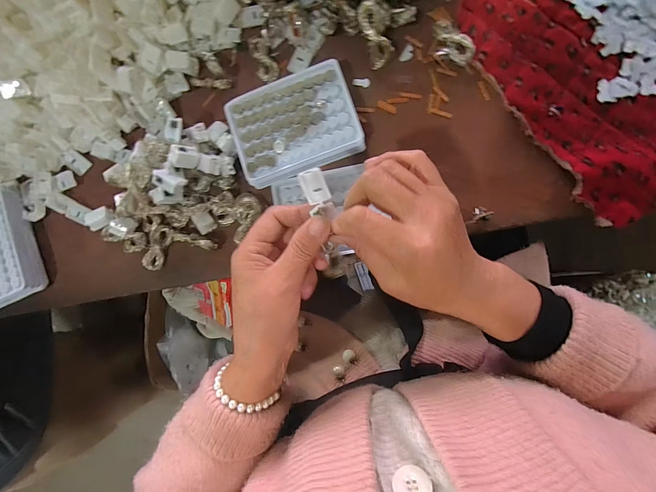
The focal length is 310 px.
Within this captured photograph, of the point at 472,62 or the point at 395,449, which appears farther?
the point at 472,62

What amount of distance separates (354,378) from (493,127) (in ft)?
1.040

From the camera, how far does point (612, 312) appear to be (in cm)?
25.4

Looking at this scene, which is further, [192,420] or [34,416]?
[34,416]

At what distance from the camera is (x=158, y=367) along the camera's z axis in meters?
0.827

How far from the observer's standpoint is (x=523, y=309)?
0.241 meters

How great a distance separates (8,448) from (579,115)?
3.385ft

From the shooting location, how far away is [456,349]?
344mm

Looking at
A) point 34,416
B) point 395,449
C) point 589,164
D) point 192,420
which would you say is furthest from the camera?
point 34,416

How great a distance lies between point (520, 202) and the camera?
0.319 meters

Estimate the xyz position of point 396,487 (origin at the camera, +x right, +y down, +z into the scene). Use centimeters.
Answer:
(4.5, 15.6, 19.8)

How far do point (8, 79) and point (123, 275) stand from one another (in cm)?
26.1

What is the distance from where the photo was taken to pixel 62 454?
0.743 m

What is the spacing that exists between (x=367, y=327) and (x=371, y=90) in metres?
0.292

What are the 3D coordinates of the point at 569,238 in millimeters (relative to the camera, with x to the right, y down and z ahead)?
(473, -14, 600)

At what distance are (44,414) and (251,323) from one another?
74.7 centimetres

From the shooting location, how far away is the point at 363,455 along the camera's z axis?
208 millimetres

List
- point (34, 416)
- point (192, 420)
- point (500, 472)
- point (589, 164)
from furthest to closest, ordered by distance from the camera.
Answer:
point (34, 416), point (589, 164), point (192, 420), point (500, 472)

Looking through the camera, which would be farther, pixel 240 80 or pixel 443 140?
pixel 240 80

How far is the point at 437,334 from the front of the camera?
358 mm

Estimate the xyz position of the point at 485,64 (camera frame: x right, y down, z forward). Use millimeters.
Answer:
(165, -189, 320)

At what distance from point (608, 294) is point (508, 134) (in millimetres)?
735

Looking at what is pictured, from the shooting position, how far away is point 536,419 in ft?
0.675
